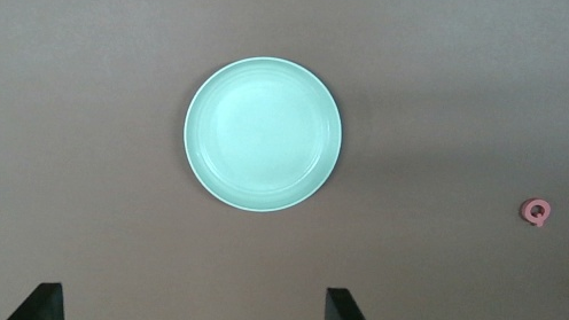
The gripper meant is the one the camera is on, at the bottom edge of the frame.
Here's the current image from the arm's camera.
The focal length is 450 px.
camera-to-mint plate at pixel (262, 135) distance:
58.8 centimeters
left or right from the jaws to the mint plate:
right
